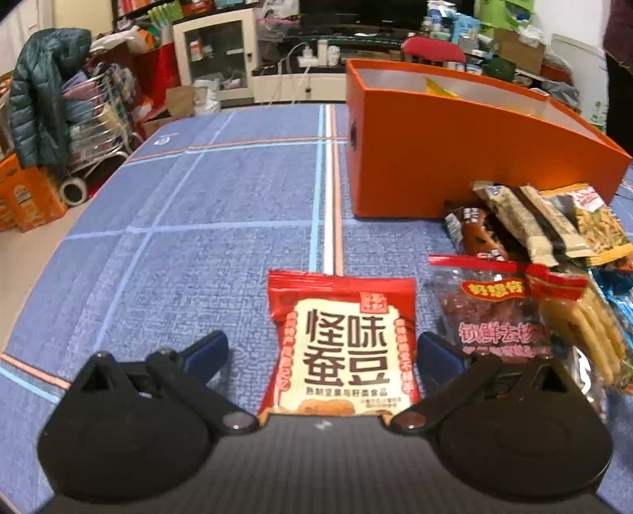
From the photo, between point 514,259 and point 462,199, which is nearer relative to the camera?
point 514,259

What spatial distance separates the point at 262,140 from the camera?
34.0 centimetres

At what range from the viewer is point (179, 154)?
1.087ft

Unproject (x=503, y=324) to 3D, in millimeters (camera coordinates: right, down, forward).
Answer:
(92, 32, 131)

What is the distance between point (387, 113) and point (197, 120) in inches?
15.44

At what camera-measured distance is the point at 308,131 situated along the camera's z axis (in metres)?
0.358

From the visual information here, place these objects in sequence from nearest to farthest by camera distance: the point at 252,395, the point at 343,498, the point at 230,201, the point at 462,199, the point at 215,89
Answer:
the point at 343,498 → the point at 252,395 → the point at 462,199 → the point at 230,201 → the point at 215,89

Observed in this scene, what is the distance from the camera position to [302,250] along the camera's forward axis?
0.208 meters

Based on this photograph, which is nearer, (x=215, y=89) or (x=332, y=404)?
(x=332, y=404)

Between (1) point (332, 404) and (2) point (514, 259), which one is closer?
(1) point (332, 404)

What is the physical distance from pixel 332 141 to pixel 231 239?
19.2 cm

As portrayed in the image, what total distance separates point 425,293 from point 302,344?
9.3 cm

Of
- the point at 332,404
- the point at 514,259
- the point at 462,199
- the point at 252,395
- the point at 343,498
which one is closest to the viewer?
the point at 343,498

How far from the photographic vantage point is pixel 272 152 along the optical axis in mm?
317

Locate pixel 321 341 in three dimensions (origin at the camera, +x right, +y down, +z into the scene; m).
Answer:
(-0.002, 0.036, 0.131)

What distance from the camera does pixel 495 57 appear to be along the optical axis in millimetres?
1043

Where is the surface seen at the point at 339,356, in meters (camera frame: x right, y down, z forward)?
(0.006, 0.042, 0.128)

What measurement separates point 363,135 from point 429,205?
0.078m

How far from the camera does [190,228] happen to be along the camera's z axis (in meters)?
0.227

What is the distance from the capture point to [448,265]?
16.7 centimetres

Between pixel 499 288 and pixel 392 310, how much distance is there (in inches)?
2.60

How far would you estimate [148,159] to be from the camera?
0.332 meters

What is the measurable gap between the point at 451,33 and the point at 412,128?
1.546m
